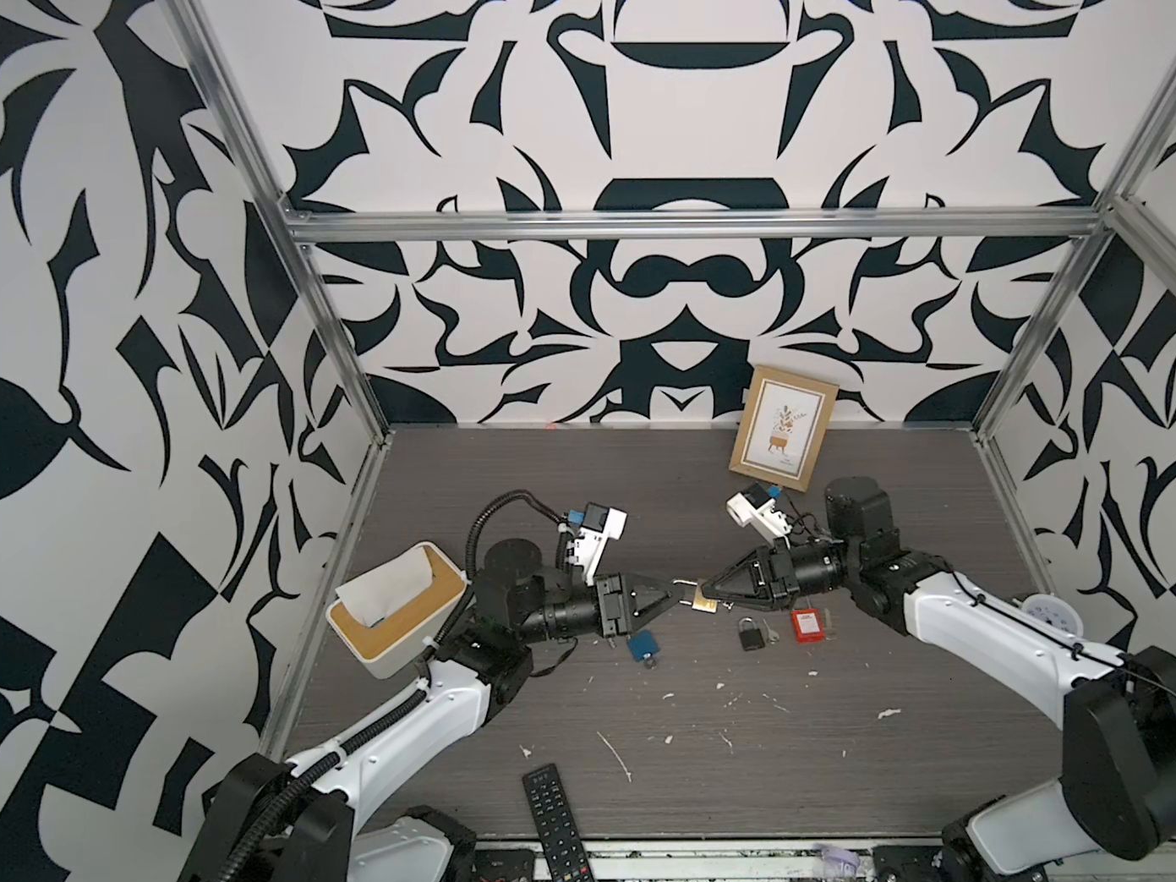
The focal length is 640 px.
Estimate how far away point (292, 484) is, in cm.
100.3
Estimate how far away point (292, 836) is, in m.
0.412
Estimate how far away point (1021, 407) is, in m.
1.195
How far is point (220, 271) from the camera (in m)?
0.833
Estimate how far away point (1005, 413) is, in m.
1.230
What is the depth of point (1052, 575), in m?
1.096
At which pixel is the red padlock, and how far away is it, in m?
(807, 625), 0.961 m
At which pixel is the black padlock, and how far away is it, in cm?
(751, 636), 96.3 cm
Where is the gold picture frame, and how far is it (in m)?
(784, 424), 1.118 m
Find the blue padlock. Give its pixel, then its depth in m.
(643, 645), 0.952 m
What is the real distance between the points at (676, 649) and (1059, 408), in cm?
75.2
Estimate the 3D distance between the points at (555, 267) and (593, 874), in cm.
86.5
